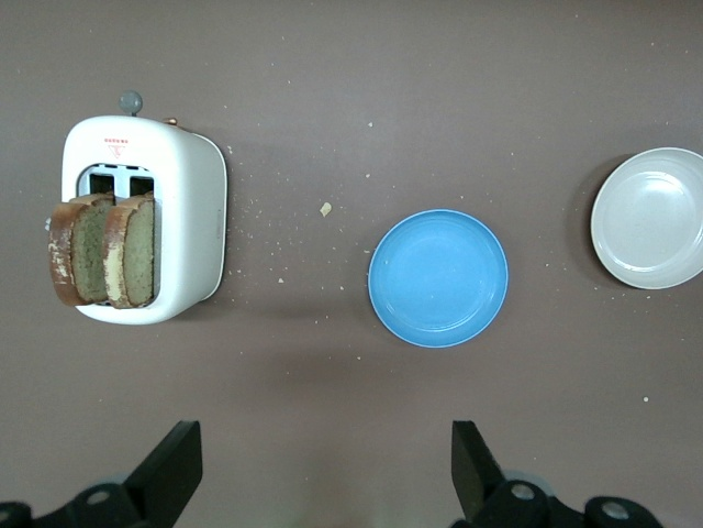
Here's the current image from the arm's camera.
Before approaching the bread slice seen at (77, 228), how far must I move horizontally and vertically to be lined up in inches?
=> Left by 9.4 inches, then up by 3.1 inches
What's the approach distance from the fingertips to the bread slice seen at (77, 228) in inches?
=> 8.8 inches
